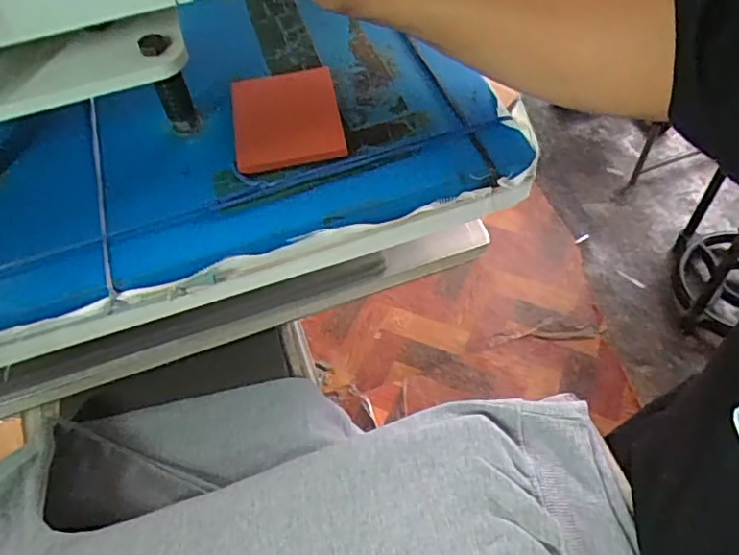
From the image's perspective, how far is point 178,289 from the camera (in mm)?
374

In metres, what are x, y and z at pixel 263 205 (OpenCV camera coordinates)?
(-0.071, -0.048, 0.386)

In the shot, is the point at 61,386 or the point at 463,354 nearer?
the point at 61,386

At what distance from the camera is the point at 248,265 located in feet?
1.259

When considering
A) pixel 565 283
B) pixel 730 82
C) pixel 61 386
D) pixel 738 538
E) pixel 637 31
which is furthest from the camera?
pixel 565 283

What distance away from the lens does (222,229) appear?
0.378m

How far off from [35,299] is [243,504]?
7.53 inches

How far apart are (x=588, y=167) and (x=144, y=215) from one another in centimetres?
149.3

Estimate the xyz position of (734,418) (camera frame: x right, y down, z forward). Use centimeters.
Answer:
(16.4, 6.3, 25.8)

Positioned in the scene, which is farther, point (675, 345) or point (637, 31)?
point (675, 345)

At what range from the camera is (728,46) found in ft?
0.960

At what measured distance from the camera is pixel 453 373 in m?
1.345

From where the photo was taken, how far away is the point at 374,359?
4.497ft

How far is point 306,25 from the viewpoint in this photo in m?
0.488

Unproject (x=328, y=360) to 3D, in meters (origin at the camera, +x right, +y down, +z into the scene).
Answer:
(-0.095, 0.194, 1.346)

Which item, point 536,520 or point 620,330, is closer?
point 536,520

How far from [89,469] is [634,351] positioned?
1218mm

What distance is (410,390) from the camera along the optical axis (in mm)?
1326

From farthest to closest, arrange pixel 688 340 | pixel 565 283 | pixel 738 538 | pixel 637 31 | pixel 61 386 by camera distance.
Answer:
1. pixel 565 283
2. pixel 688 340
3. pixel 61 386
4. pixel 738 538
5. pixel 637 31

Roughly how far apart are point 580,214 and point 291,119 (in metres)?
1.329

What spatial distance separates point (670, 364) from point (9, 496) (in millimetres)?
1312

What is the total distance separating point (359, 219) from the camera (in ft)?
1.260

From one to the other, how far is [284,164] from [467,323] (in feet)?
3.493
